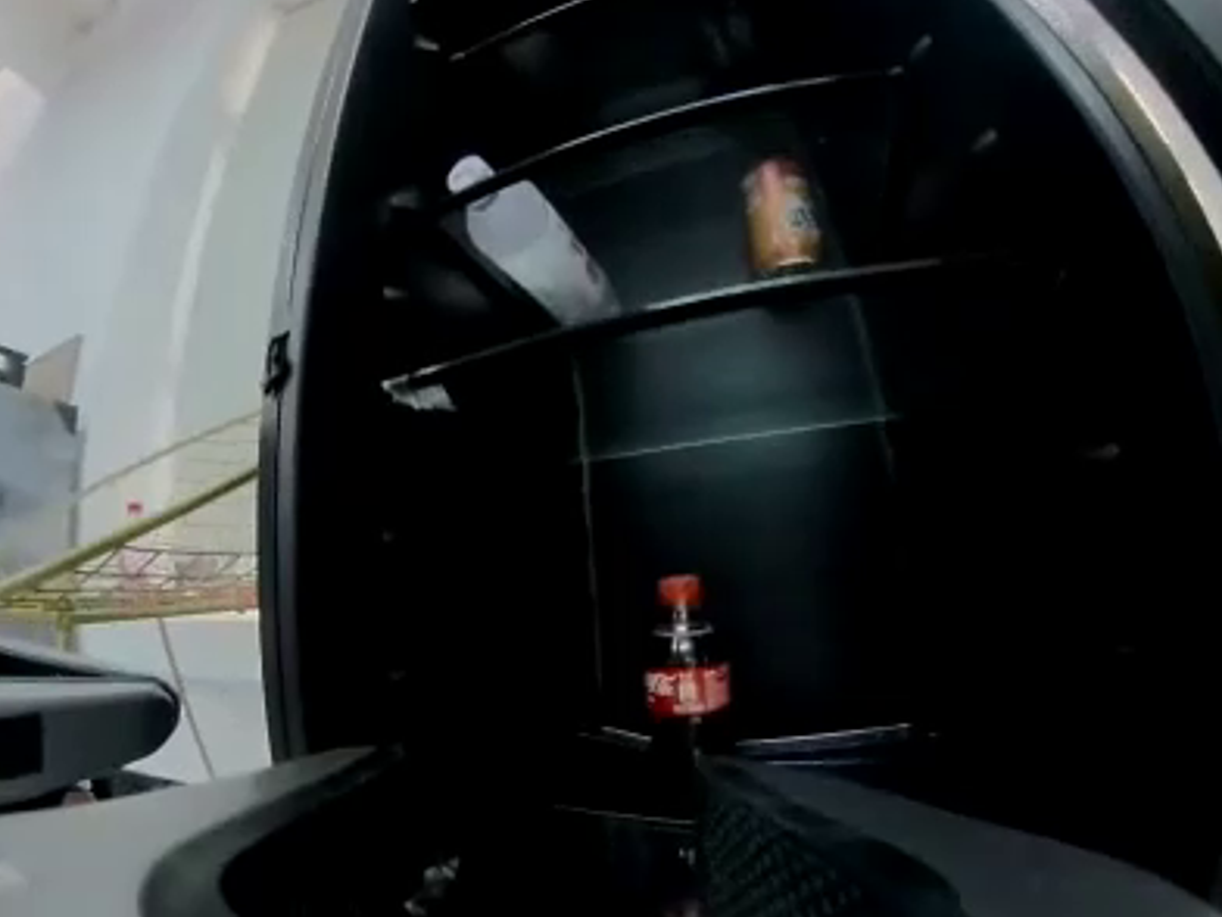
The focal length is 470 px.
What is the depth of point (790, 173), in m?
0.334
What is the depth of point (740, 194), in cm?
41.3
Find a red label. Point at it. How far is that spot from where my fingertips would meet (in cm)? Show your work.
Where the fingertips would meet: at (516, 749), depth ~ 10.7 cm
Red label: at (690, 690), depth ~ 28.9 cm
Ahead = object depth - fingertip depth = 28.9 - 10.7 = 18.2 cm
Right of the fingertips ~ 10.1 cm
Down from the fingertips ~ 5.2 cm
Straight-line distance = sqrt(ahead**2 + right**2 + down**2) = sqrt(18.2**2 + 10.1**2 + 5.2**2) = 21.5 cm
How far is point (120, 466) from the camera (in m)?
0.782
